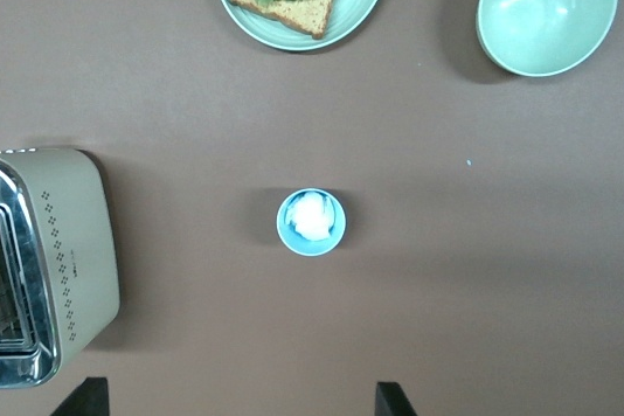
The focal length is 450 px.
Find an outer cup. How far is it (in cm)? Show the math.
Location: (303, 247)
Edge pixels: (277, 222), (345, 222)
Span in pixels = 345 - 277 = 68 px
Actual span: about 8.0 cm
Depth = focal length * actual span / span in pixels = 450 * 8.0 / 68 = 52.9 cm
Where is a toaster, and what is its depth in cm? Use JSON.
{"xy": [25, 213], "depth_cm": 44.3}
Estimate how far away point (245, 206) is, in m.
0.596
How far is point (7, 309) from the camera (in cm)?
48.9
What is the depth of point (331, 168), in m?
0.574
